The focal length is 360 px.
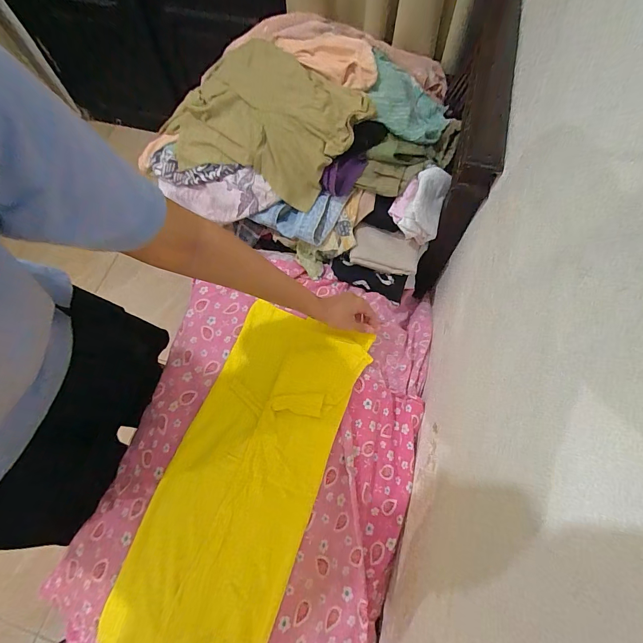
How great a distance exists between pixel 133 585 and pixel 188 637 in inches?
4.08

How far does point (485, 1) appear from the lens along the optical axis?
928 millimetres

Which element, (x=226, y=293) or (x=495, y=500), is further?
(x=226, y=293)

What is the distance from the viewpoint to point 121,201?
0.974ft

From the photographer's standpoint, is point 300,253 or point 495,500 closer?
point 495,500

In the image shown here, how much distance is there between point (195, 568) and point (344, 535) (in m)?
0.216

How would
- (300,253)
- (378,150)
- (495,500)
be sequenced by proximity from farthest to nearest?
(300,253) > (378,150) > (495,500)

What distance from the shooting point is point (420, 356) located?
0.731 metres

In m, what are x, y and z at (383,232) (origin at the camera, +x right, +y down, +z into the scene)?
(0.124, -0.179, 0.718)

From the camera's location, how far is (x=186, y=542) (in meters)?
0.507

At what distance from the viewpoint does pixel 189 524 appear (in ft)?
1.688

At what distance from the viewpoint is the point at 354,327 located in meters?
0.591

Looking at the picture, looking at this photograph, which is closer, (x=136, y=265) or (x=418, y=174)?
(x=418, y=174)

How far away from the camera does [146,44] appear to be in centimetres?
149.4

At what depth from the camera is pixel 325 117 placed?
66.7 cm

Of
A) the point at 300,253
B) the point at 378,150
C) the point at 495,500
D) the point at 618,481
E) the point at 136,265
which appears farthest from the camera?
the point at 136,265

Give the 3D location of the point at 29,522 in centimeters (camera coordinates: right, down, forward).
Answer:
(-52.6, 36.2, 64.0)

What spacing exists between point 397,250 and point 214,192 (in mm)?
411

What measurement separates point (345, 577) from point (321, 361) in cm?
32.5

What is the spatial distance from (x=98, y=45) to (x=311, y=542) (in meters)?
2.075

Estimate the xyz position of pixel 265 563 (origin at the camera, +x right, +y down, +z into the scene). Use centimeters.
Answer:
(-7.6, 32.9, 48.4)

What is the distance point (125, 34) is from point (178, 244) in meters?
1.728

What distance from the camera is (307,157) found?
683mm
